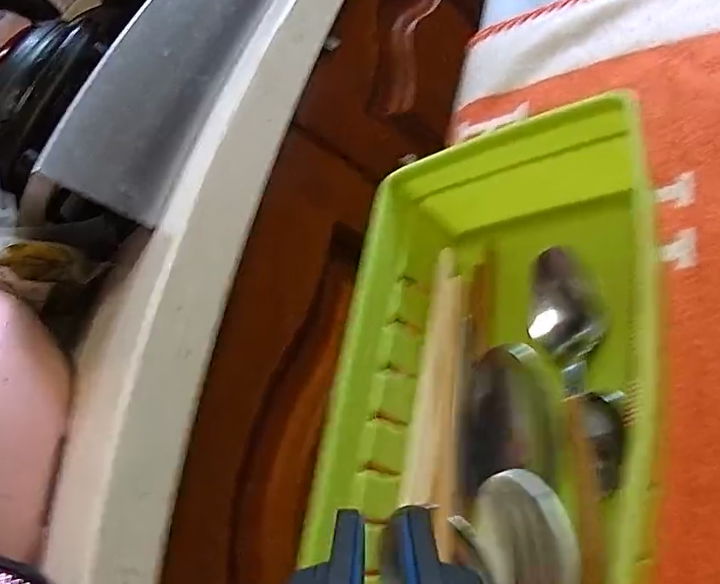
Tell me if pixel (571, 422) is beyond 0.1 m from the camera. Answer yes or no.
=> Yes.
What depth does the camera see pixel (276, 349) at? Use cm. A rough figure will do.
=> Around 32 cm.
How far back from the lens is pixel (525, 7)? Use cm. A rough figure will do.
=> Around 31 cm.
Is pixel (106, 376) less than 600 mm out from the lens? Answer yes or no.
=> Yes.
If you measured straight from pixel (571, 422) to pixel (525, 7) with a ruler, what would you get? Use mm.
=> Around 292 mm.
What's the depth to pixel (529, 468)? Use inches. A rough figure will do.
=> Around 6 in.
